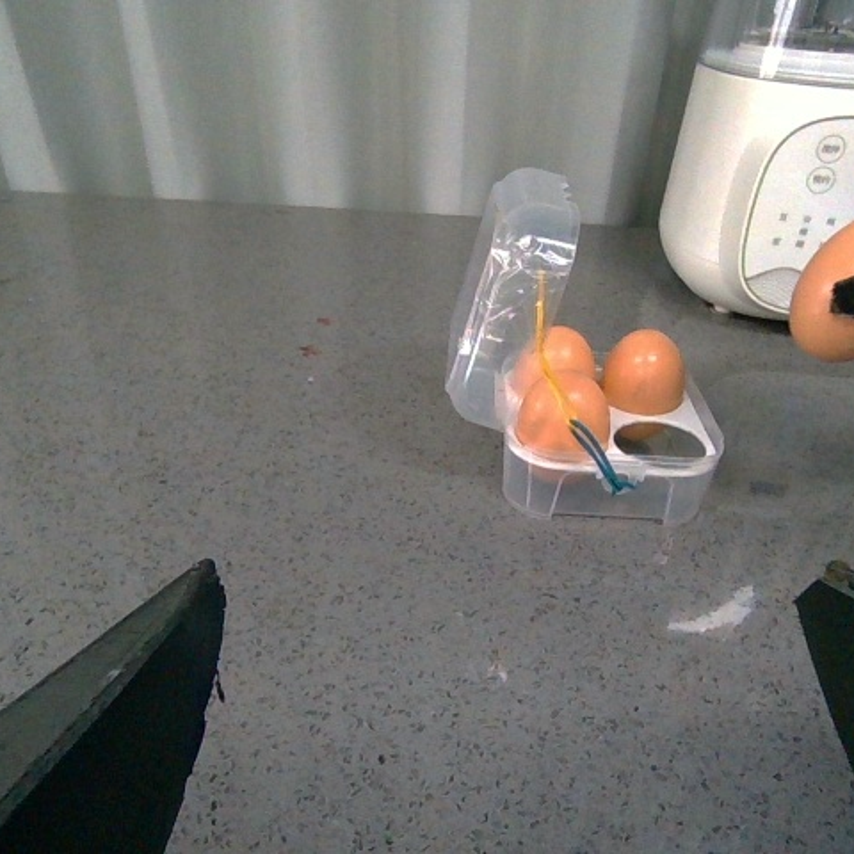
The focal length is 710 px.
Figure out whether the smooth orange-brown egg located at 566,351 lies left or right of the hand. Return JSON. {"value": "right"}
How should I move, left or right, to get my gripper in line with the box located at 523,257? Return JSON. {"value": "right"}
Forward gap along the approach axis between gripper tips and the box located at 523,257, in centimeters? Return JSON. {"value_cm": 19.8}
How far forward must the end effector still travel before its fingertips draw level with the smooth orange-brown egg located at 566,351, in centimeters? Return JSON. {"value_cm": 24.3}
